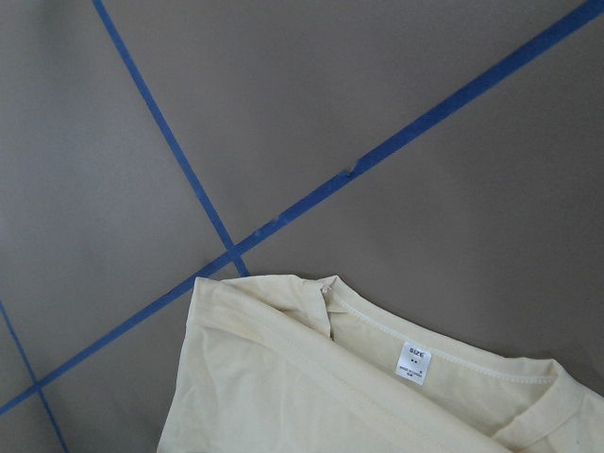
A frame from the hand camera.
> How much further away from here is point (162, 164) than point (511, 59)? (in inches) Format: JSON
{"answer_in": 5.8}
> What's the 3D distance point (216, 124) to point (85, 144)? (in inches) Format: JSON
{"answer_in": 6.9}
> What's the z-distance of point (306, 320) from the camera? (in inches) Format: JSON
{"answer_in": 13.5}
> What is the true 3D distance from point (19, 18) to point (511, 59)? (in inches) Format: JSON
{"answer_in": 19.6}
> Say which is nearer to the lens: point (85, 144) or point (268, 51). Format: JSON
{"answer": "point (268, 51)"}
